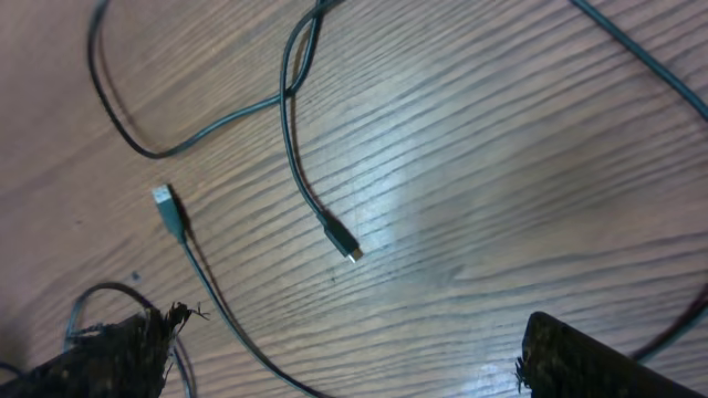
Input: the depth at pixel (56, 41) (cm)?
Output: Close to 30.9 cm.
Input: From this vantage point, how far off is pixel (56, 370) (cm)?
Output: Looks like 6.1 cm.
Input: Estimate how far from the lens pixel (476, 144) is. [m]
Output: I'd estimate 0.214 m.
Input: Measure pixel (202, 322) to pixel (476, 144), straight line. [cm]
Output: 25.4 cm
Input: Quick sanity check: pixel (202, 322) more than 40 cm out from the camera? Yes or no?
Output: No.
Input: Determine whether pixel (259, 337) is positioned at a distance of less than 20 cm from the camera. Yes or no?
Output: No.
